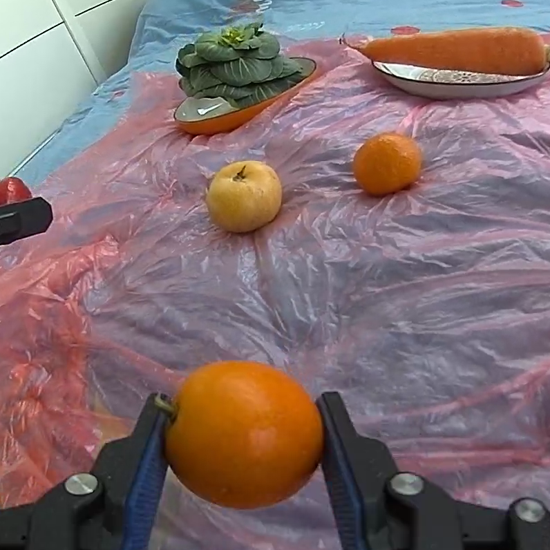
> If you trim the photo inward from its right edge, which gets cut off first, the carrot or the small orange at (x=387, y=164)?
the carrot
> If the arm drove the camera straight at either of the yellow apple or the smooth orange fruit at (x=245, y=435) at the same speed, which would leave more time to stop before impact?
the yellow apple
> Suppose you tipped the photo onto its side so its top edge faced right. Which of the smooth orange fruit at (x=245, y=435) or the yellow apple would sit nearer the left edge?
the smooth orange fruit
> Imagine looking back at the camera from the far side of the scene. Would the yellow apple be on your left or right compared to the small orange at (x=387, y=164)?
right
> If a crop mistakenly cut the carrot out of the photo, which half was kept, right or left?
left
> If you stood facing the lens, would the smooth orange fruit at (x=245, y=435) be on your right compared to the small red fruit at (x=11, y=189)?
no
